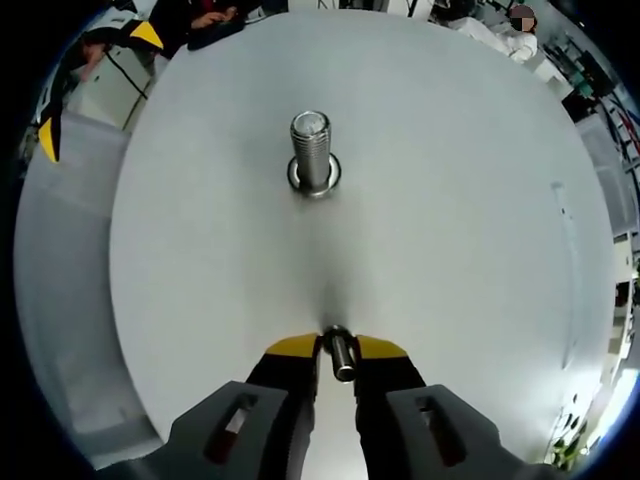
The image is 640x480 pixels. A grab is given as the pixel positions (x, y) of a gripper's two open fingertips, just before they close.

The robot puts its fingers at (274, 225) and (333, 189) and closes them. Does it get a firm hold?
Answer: No

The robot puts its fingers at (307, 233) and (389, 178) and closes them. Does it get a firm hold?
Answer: No

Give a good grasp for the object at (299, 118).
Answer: [[276, 158], [347, 152]]

